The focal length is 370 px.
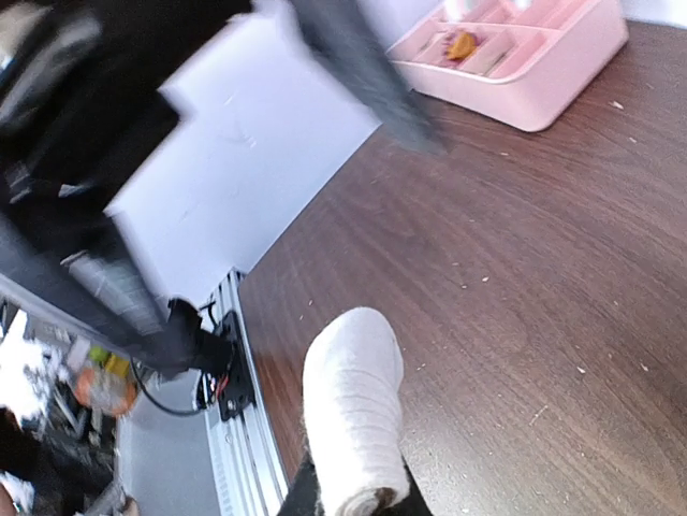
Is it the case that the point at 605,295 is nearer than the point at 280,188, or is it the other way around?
the point at 605,295

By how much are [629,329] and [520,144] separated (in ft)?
0.77

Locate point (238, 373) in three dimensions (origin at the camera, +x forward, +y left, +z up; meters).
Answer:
(0.478, 0.154, -0.165)

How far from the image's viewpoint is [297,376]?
41.2cm

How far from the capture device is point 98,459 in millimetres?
2378

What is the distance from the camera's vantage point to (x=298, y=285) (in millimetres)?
510

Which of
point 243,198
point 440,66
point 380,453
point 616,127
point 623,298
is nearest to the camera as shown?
point 380,453

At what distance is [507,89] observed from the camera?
12.18 inches

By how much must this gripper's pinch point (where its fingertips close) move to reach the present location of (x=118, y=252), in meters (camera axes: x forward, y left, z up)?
(0.020, 0.084, 0.056)

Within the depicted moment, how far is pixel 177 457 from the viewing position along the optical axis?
49.1 centimetres

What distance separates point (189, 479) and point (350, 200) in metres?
0.49

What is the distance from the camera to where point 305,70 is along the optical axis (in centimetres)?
55.7

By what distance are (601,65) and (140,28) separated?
1.490 feet

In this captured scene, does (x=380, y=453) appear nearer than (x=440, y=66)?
Yes

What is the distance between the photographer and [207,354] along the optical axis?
0.48 meters

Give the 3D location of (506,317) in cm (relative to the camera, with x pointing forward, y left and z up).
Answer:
(27.7, -12.9, -5.1)

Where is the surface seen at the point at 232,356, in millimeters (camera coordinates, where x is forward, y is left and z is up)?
(506, 172, -148)

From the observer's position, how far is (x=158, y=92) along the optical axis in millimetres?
102

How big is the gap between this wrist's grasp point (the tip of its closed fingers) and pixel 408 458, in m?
0.21

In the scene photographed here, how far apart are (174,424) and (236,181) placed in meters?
0.45

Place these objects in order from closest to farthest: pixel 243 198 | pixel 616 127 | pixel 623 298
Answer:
pixel 623 298, pixel 616 127, pixel 243 198

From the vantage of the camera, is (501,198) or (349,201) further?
(349,201)

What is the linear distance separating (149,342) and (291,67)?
56.8cm

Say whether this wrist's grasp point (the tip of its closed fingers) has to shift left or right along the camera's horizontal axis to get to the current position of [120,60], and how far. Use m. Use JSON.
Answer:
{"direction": "left", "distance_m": 0.066}

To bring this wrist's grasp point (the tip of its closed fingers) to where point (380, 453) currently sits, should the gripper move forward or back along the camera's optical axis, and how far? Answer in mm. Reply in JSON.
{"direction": "back", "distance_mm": 30}

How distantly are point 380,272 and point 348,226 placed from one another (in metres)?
0.11

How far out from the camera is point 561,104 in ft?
1.06
